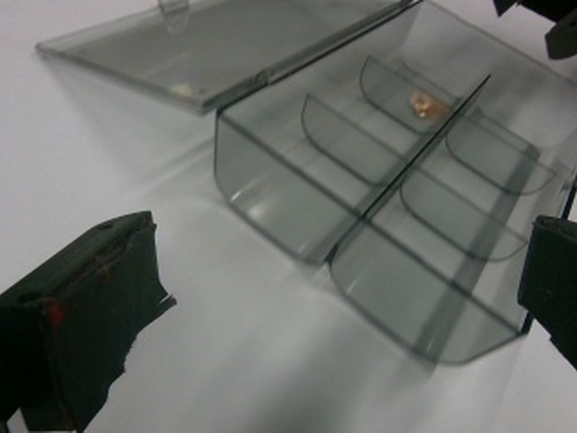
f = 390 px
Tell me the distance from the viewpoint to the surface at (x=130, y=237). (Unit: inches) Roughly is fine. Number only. 3
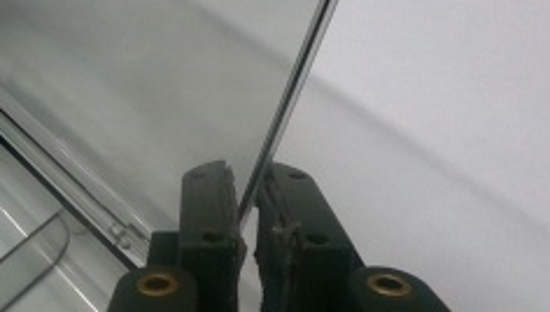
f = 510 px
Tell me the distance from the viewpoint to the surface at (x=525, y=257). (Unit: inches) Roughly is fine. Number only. 8
